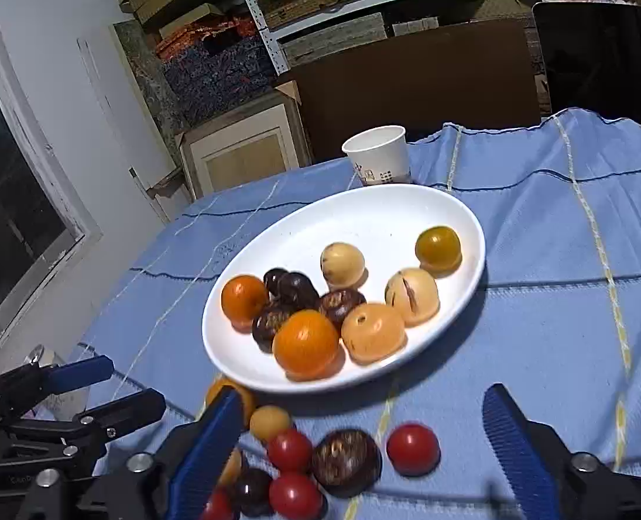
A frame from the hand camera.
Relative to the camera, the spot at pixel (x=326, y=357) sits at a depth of 8.8 inches.
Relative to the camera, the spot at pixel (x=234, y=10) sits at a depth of 60.3 inches.
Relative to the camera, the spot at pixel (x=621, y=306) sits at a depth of 7.4 inches.
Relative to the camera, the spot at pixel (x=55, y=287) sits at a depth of 43.6 inches.
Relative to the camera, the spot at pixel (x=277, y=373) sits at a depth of 10.4 inches.
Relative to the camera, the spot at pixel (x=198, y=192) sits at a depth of 62.3 inches.
